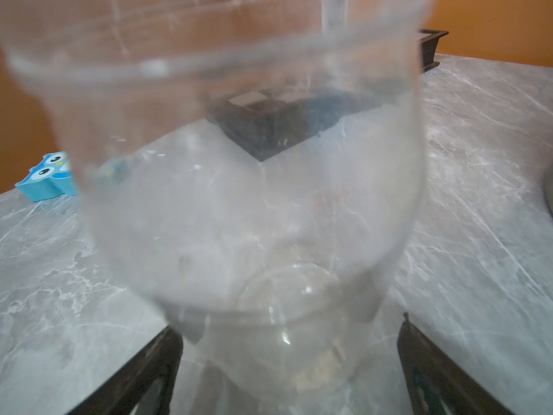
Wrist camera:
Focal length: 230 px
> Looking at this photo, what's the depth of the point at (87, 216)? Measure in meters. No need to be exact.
~0.19 m
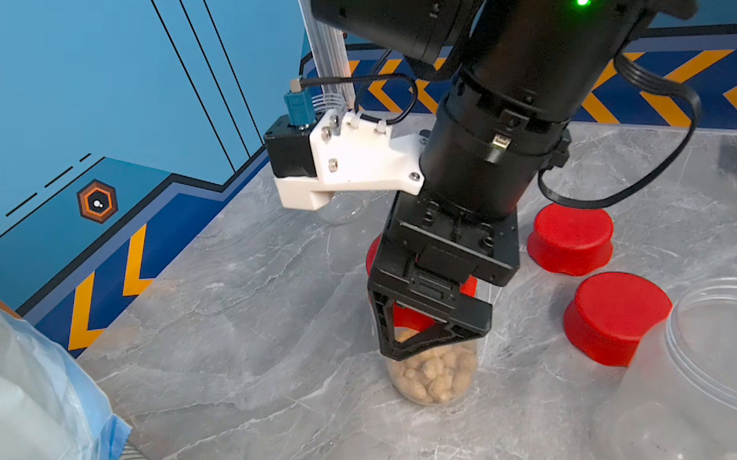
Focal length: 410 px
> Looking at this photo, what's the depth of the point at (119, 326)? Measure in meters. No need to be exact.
~0.46 m
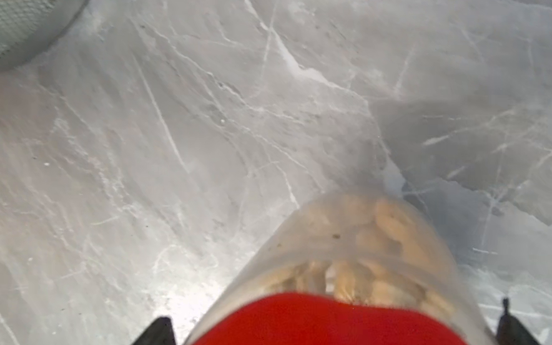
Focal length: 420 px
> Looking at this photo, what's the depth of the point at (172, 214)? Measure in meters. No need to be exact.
~0.24 m
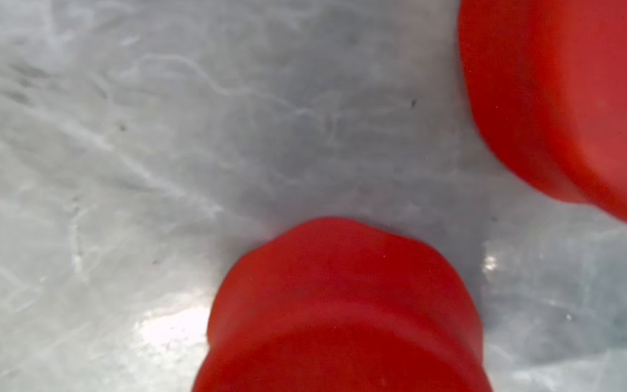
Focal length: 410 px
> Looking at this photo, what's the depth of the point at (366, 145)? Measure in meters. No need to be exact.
~0.09 m
